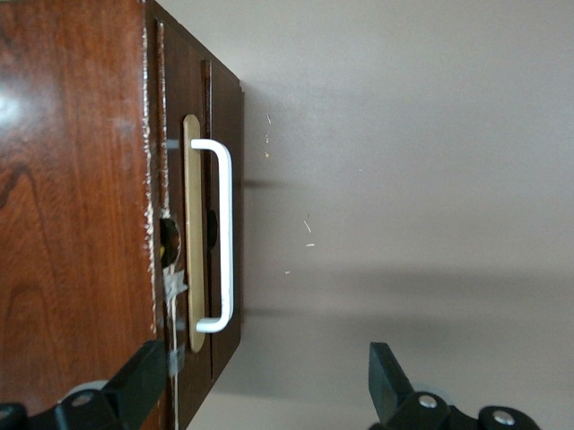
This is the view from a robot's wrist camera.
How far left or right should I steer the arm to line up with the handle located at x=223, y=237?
It comes to 45 mm left.
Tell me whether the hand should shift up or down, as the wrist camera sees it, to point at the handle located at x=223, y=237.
The answer is up.
